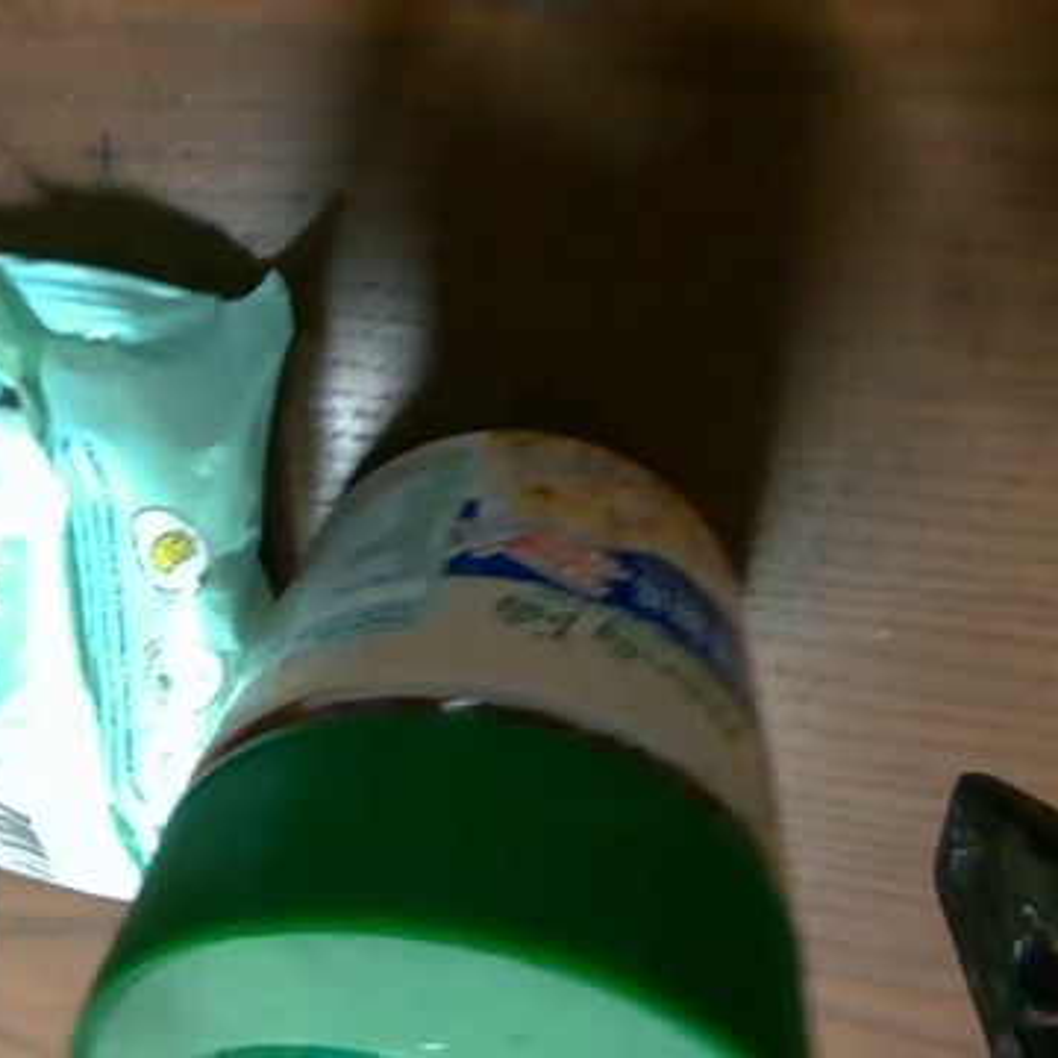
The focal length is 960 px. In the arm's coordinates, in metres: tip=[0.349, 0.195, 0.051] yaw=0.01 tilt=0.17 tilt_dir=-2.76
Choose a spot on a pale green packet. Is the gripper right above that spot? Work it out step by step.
Pale green packet: at (16, 401)
Going straight down, the gripper lands at: (506, 564)
Error right in the picture ≈ -0.064 m
Error up in the picture ≈ 0.031 m
Picture right, in the arm's axes = (cos(yaw), sin(yaw)) = (cos(0.01), sin(0.01)) = (1.000, 0.010)
Picture up, in the arm's axes = (-sin(yaw), cos(yaw)) = (-0.010, 1.000)
Move = error right × picture right + error up × picture up = -0.064 × (1.000, 0.010) + 0.031 × (-0.010, 1.000) = (-0.064, 0.030) m
Goal = tip + move = (0.349, 0.195) + (-0.064, 0.030) = (0.285, 0.225) m
Length of the move = √((-0.064)² + 0.030²) = 0.071 m
Lined up (within 0.02 m)? 0.071 ≥ 0.02, so no
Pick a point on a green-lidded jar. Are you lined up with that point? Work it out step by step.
Green-lidded jar: at (465, 877)
Going straight down, the gripper lands at: (506, 564)
Error right in the picture ≈ 0.004 m
Error up in the picture ≈ 0.020 m (as if seen from straight overhead; perspective puts the point's pixel below the landing spot)
Picture right, in the arm's axes = (cos(yaw), sin(yaw)) = (cos(0.01), sin(0.01)) = (1.000, 0.010)
Picture up, in the arm's axes = (-sin(yaw), cos(yaw)) = (-0.010, 1.000)
Move = error right × picture right + error up × picture up = 0.004 × (1.000, 0.010) + 0.020 × (-0.010, 1.000) = (0.004, 0.020) m
Goal = tip + move = (0.349, 0.195) + (0.004, 0.020) = (0.353, 0.215) m
Length of the move = √(0.004² + 0.020²) = 0.02040 m
Lined up (within 0.02 m)? 0.02040 ≥ 0.02, so no
